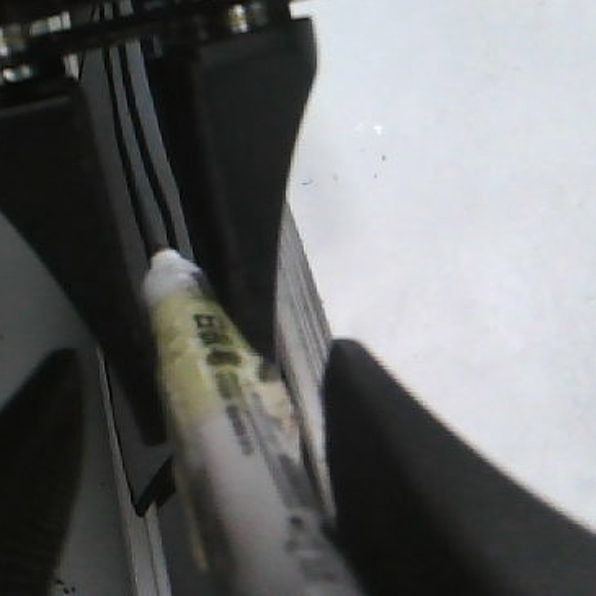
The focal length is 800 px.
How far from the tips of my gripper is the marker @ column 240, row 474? About 0.5 inches.
